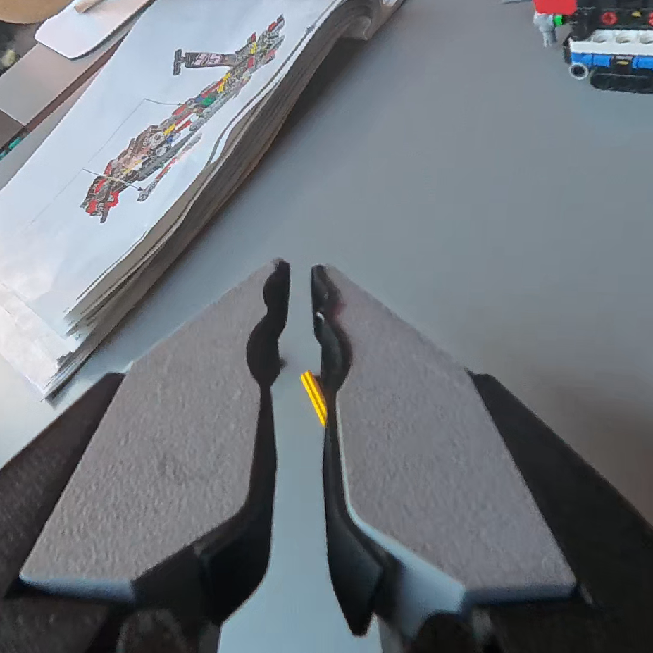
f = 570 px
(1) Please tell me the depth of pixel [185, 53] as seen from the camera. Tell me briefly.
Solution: From the viewpoint of this photo, pixel [185, 53] is 363 mm away.
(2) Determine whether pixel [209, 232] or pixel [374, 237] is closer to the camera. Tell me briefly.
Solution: Of pixel [209, 232] and pixel [374, 237], the lower depth value goes to pixel [374, 237].
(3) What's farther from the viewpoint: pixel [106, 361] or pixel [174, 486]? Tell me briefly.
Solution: Between pixel [106, 361] and pixel [174, 486], the greater distance from the camera belongs to pixel [106, 361].
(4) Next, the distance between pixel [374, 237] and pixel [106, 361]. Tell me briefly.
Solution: Between pixel [374, 237] and pixel [106, 361], the distance is 134 mm.
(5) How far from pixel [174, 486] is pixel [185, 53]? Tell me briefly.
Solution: The direct distance between pixel [185, 53] and pixel [174, 486] works out to 357 mm.
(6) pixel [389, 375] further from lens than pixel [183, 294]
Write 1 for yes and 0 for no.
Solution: 0
